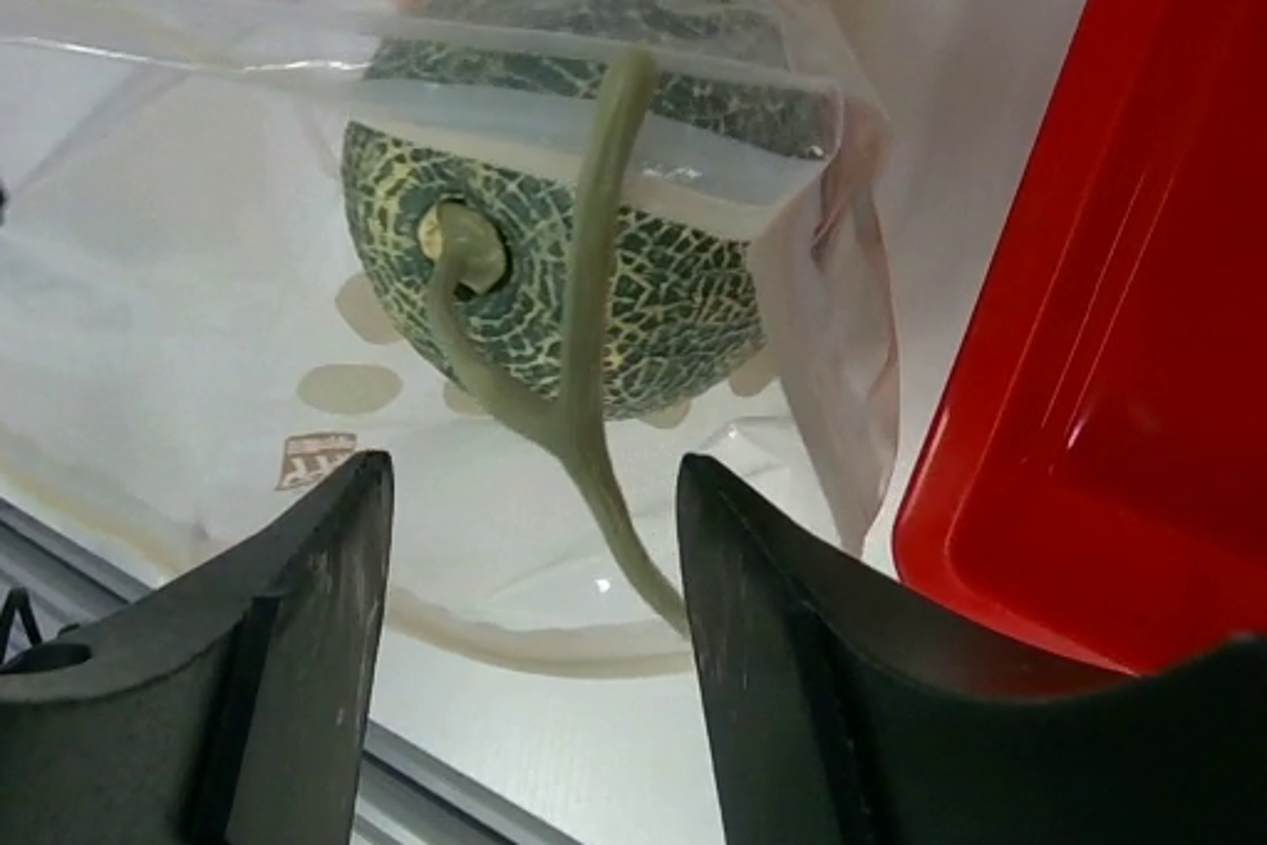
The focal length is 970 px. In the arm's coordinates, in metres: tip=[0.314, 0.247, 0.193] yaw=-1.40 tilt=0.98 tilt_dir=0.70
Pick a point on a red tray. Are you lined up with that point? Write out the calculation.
Red tray: pixel (1114, 504)
Going straight down, the gripper lands at: (888, 377)
Error right in the picture: about 0.059 m
Error up in the picture: about -0.031 m
Picture right, in the arm's axes = (cos(yaw), sin(yaw)) = (cos(-1.40), sin(-1.40)) = (0.170, -0.985)
Picture up, in the arm's axes = (-sin(yaw), cos(yaw)) = (0.985, 0.170)
Move = error right * picture right + error up * picture up = 0.059 * (0.170, -0.985) + (-0.031) * (0.985, 0.170) = (-0.021, -0.063) m
Goal = tip + move = (0.314, 0.247) + (-0.021, -0.063) = (0.293, 0.184) m
Length of the move = sqrt((-0.021)^2 + (-0.063)^2) = 0.066 m
Lined up (within 0.02 m)? 0.066 >= 0.02, so no
